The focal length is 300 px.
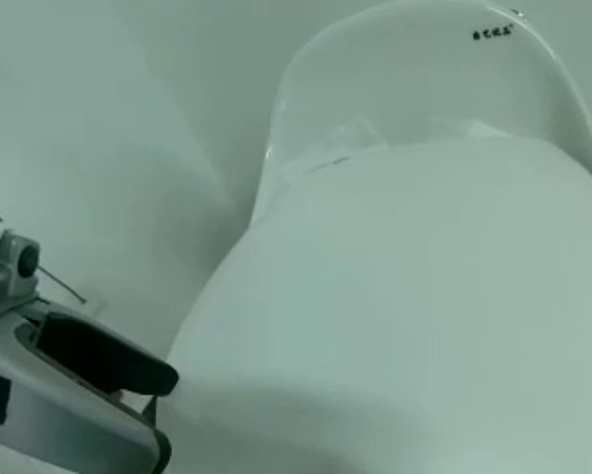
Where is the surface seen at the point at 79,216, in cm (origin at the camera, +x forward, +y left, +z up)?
(66.0, 52.9, 8.2)

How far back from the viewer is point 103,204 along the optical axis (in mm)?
714

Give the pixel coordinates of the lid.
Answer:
(435, 320)

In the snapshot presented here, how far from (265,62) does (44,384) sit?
837 mm

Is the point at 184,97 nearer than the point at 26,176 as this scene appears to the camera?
No

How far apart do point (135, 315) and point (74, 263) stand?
0.714 ft

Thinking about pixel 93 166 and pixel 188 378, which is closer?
pixel 188 378

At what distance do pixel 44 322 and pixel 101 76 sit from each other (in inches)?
34.26

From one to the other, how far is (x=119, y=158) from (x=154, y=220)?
0.196 metres

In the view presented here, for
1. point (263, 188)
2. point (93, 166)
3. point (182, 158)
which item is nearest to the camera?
point (263, 188)

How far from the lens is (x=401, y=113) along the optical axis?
0.416m

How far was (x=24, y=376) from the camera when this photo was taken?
0.231 feet

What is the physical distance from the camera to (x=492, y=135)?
35.9cm

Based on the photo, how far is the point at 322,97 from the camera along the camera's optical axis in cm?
44.7

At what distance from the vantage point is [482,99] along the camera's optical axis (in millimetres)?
354

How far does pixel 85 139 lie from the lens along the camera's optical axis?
27.20 inches

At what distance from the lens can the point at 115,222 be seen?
73.5cm

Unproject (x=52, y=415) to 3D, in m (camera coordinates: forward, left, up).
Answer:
(0.068, 0.082, -0.054)
